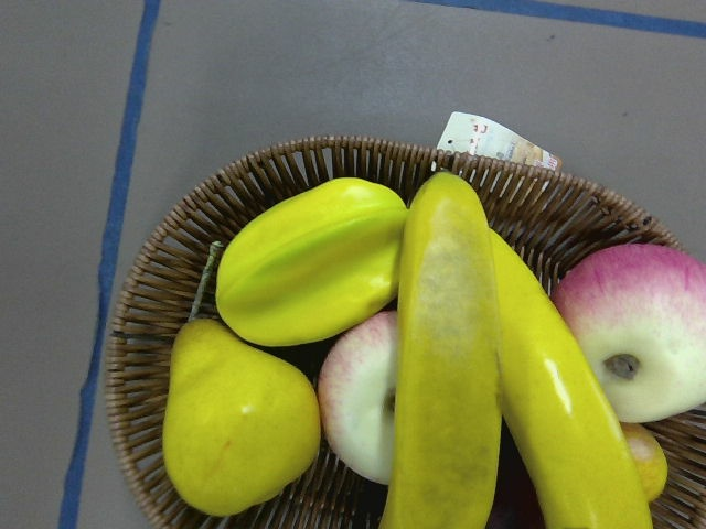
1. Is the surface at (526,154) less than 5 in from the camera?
No.
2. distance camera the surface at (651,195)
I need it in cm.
30.4 cm.
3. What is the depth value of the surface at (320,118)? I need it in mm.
301 mm.
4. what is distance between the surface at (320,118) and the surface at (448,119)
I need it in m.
0.076 m.
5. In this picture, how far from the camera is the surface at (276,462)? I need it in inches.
8.2 in.
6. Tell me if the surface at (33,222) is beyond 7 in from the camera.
Yes.
